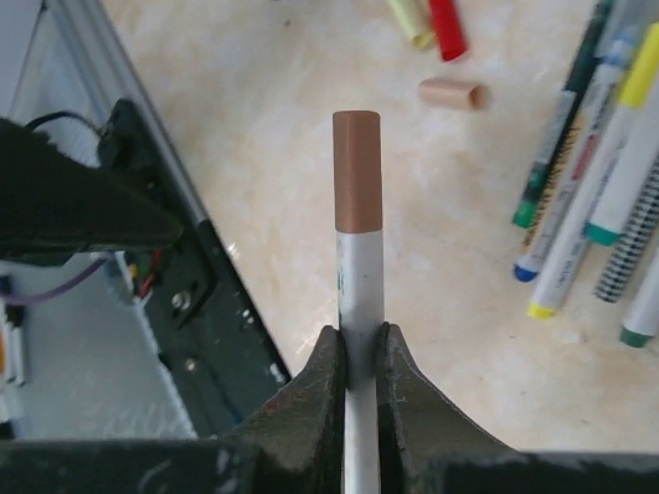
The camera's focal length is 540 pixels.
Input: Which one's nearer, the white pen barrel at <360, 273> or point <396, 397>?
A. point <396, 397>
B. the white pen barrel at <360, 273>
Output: A. point <396, 397>
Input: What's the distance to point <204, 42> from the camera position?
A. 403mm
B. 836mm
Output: A. 403mm
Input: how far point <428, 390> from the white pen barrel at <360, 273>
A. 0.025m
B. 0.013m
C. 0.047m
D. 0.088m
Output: C. 0.047m
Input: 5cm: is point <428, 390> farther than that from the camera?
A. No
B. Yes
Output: B. Yes
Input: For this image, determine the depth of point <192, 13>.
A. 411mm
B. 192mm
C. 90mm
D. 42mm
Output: A. 411mm
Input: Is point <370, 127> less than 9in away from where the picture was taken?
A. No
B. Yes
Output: B. Yes
